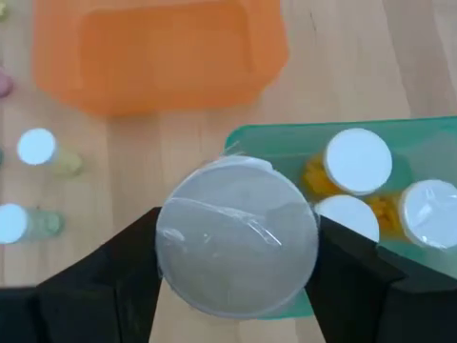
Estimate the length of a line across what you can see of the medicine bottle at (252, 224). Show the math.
True span ~ 4.4 cm
Endpoints: (186, 301), (290, 181)
Span in the image = sqrt((290 - 186)**2 + (301 - 181)**2) = 159 px
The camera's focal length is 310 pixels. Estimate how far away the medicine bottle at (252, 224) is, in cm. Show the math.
Distance = focal length * true span / span in the image = 310 * 4.4 / 159 = 8.6 cm
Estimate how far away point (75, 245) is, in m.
0.263
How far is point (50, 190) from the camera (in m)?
0.272
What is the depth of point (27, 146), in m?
0.215
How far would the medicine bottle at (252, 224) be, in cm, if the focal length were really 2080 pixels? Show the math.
Distance = focal length * true span / span in the image = 2080 * 4.4 / 159 = 57.6 cm
